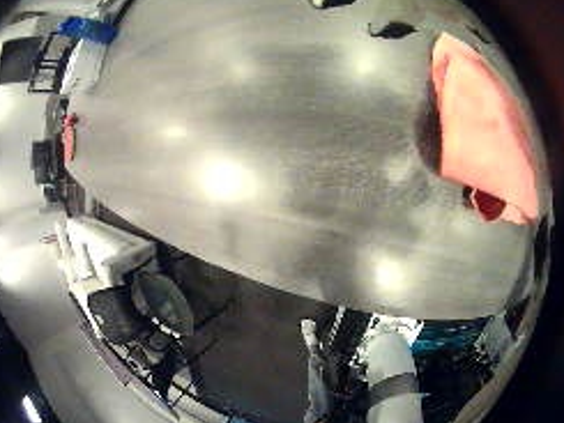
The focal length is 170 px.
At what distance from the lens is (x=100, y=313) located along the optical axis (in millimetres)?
557

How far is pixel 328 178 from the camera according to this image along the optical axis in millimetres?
196

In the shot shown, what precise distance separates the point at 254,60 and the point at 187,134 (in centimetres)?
14.5

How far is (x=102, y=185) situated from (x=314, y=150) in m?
0.53

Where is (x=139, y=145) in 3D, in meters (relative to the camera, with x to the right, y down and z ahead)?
(-0.270, -0.135, 0.251)

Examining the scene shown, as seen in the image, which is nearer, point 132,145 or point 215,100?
point 215,100

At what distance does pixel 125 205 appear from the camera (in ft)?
0.95

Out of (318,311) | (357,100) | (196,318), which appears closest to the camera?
(357,100)

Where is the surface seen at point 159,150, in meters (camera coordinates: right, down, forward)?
(-0.206, -0.110, 0.241)

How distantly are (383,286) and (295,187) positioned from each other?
0.17 metres

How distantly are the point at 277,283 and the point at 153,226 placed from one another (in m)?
0.26

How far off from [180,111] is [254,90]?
0.13m

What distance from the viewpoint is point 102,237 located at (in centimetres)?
95.9

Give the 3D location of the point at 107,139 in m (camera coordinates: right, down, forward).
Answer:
(-0.432, -0.198, 0.276)

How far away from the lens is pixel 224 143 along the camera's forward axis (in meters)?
0.21

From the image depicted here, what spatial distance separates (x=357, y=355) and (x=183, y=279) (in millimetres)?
1536

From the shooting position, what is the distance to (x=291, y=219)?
0.21 metres

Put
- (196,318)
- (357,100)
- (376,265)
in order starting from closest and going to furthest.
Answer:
(357,100), (376,265), (196,318)

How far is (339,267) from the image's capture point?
21.2cm

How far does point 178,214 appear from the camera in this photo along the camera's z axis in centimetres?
25.4

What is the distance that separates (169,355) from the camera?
0.83 meters

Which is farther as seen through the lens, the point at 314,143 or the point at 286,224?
the point at 286,224

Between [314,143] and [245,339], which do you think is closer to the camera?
[314,143]
